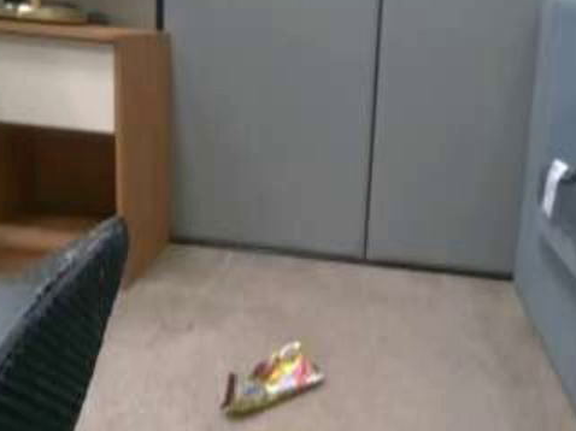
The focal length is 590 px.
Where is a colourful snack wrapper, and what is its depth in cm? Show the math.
Location: (272, 378)
Edge pixels: (258, 363), (278, 402)
Size in the image = √((278 - 258)² + (402 - 363)²) = 44 px
Physical size ≈ 6.8 cm
Distance = focal length × physical size / size in the image = 590 × 6.8 / 44 = 91.2 cm
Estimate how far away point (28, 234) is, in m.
1.365
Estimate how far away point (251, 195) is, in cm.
151.7
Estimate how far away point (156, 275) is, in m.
1.348
